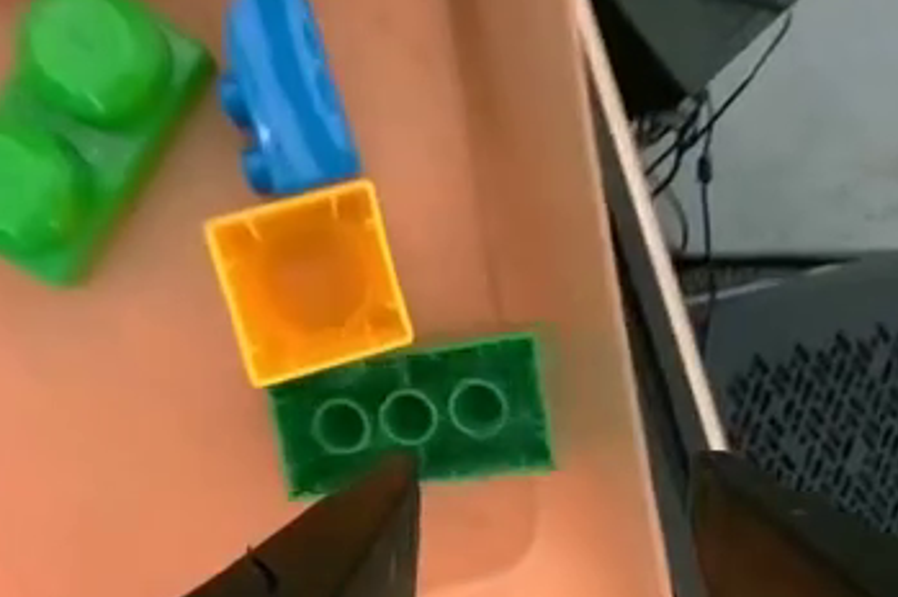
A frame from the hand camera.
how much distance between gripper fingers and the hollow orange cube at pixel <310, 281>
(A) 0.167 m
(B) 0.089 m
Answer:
(B) 0.089 m
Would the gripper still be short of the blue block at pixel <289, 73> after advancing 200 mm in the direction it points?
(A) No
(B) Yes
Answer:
(A) No
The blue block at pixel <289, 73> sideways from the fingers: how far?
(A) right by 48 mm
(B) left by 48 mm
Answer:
(B) left by 48 mm
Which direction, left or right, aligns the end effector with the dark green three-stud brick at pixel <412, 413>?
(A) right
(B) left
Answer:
(B) left
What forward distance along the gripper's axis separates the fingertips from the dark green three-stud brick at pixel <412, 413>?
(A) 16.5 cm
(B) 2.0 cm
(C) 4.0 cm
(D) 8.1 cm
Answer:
(D) 8.1 cm
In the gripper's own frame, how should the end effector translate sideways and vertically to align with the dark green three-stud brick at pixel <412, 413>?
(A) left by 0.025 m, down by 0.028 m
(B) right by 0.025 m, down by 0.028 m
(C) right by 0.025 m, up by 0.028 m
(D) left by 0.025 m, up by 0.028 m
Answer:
(A) left by 0.025 m, down by 0.028 m
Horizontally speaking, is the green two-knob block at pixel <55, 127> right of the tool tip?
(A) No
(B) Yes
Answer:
(A) No
